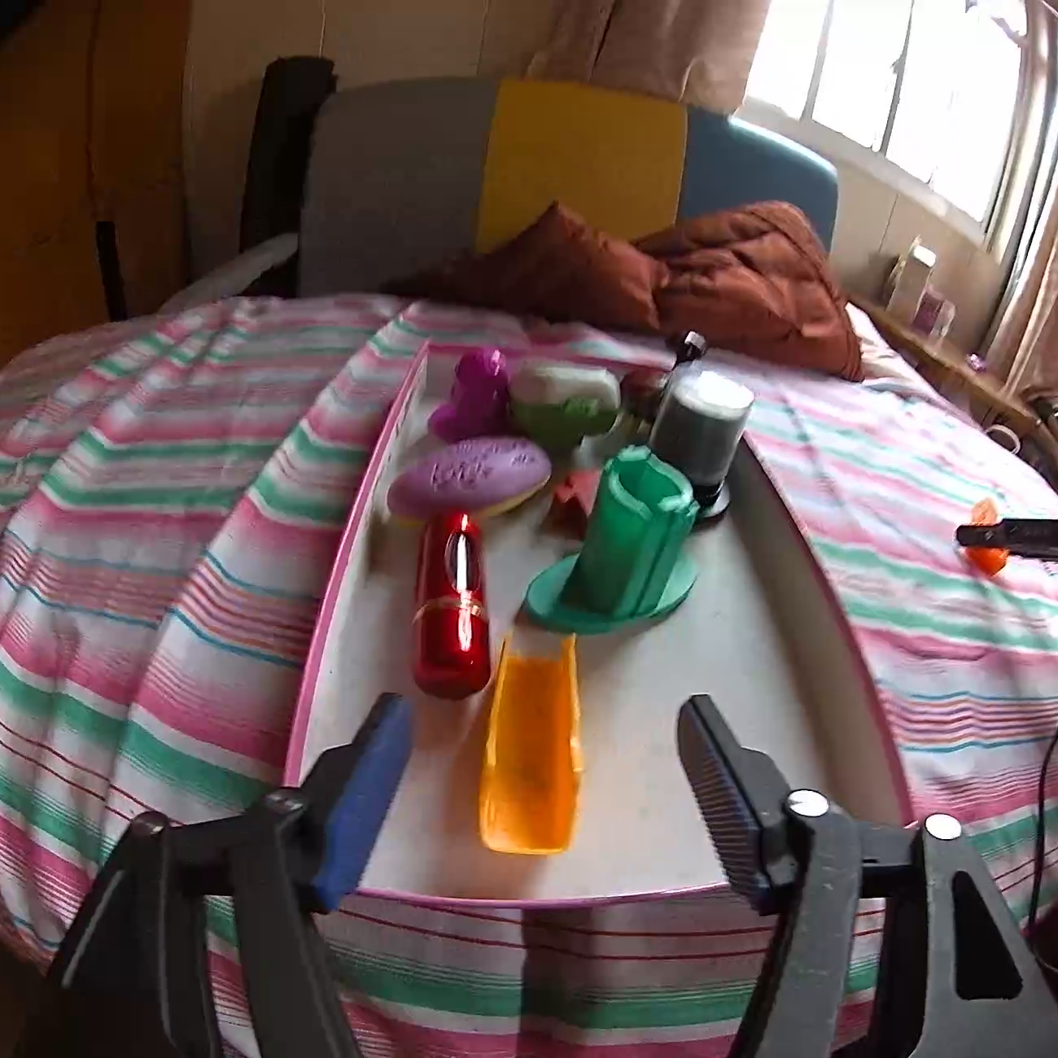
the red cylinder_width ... 2.3cm.
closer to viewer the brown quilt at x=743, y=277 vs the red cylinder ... The red cylinder.
